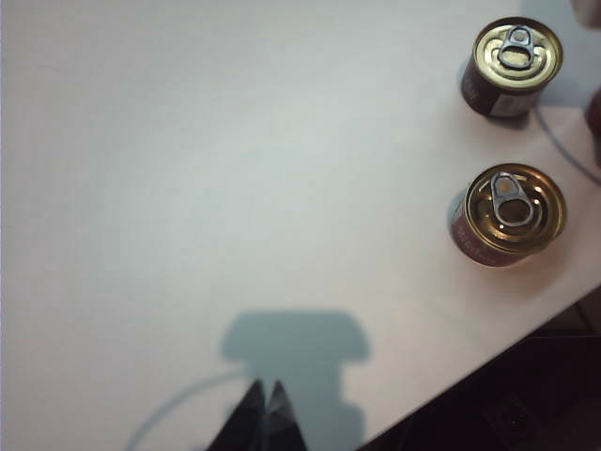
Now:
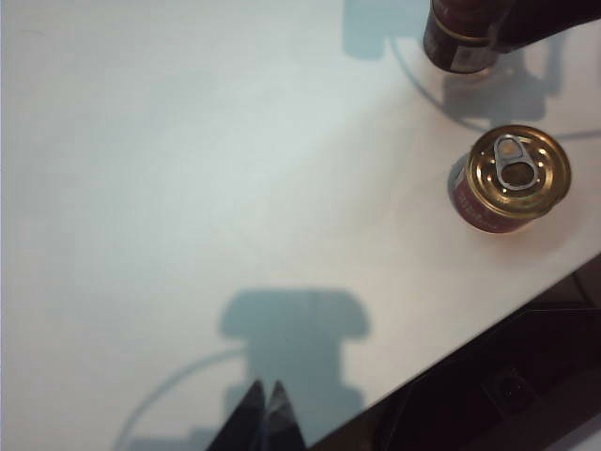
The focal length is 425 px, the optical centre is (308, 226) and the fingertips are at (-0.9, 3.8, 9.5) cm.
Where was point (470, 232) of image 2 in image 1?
[468, 266]
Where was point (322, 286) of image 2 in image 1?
[323, 307]
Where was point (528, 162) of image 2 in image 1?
[524, 199]
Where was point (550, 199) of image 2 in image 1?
[546, 235]
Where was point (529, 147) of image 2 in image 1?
[525, 184]
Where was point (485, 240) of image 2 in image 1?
[484, 273]
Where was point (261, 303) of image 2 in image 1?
[263, 325]
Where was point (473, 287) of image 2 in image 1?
[472, 319]
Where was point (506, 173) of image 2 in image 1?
[503, 210]
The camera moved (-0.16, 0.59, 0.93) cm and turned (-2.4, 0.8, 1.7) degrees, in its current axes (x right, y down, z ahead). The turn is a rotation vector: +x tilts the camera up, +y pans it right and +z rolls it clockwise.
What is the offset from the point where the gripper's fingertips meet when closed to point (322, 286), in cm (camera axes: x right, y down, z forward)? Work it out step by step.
Same point in image 1: (323, 307)
Lens distortion: small
Without the rotation = (323, 307) rotated by (2.4, -0.8, -1.7) degrees = (319, 288)
Shift in x = 319 - 322 = -3 px, too small to triangulate
Estimated depth ≈ 26.1 cm
Right of the camera = (x - centre x) × depth / focal length = (322 - 308) × 26.1 / 425 = 0.9 cm
Down from the camera = (y - centre y) × depth / focal length = (286 - 226) × 26.1 / 425 = 3.7 cm
From the fingertips = (right, down, depth) - fingertips = (0.9, 3.7, 26.1) - (-0.9, 3.8, 9.5) = (1.8, -0.1, 16.6) cm
Between the fingers? no
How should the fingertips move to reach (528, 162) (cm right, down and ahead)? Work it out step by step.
Same point in image 1: (524, 199)
Lens distortion: small
Without the rotation = (524, 199) rotated by (2.4, -0.8, -1.7) degrees = (516, 175)
Shift in y = 175 - 162 = 13 px
Pixels from centre = 175 - 226 = -51 px
Depth = (focal length × move down - pixels from centre × move ahead) / shift = (425 × 0.59 - (-51) × 0.93) / 13 = (250.75 - (-47.43)) / 13 = 298.18 / 13 = 22.9 cm
Right of the camera ≈ 11.7 cm
Down from the camera ≈ -3.5 cm
From the fingertips = (right, down, depth) - fingertips = (11.7, -3.5, 22.9) - (-0.9, 3.8, 9.5) = (12.6, -7.3, 13.4) cm
Between the fingers? no
